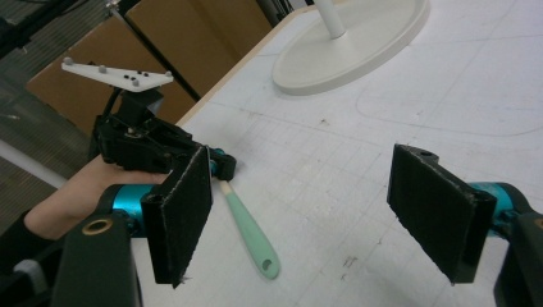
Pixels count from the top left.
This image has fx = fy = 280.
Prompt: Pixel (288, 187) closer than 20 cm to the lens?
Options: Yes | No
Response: No

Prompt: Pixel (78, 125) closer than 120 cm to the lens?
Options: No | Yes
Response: No

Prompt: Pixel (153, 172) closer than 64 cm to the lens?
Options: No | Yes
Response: Yes

